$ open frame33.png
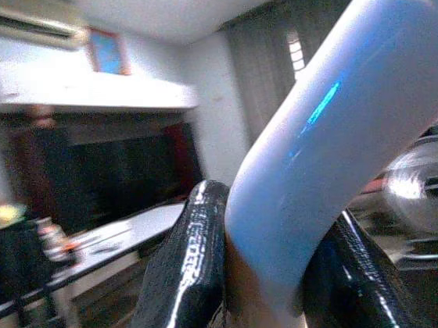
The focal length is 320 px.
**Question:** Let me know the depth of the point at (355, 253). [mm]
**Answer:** 60 millimetres

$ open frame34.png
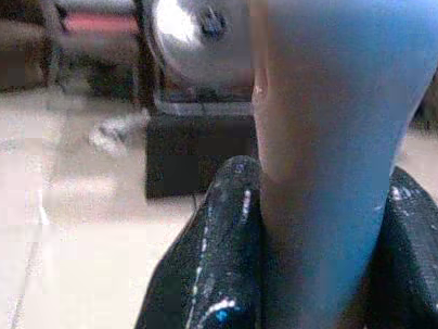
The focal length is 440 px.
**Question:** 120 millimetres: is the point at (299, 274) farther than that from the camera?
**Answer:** No

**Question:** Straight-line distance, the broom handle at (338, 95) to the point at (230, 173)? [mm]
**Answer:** 27 millimetres

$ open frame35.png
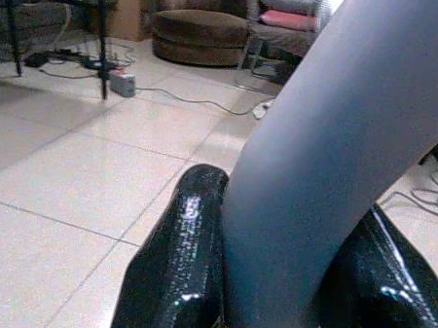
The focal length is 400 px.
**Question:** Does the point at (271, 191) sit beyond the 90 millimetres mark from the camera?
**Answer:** No

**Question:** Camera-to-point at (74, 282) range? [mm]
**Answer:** 909 millimetres

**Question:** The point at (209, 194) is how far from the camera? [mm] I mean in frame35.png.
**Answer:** 74 millimetres

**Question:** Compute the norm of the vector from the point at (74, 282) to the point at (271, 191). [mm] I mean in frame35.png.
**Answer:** 948 millimetres

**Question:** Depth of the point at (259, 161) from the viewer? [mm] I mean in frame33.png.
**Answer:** 66 millimetres

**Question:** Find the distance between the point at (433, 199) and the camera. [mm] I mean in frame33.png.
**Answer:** 1049 millimetres

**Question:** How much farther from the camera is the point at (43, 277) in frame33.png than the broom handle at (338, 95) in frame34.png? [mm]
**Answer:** 944 millimetres

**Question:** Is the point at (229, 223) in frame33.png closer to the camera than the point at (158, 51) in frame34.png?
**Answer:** Yes

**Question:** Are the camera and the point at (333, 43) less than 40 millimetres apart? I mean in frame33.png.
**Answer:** No

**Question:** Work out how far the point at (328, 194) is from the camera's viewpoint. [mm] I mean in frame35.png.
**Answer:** 60 millimetres

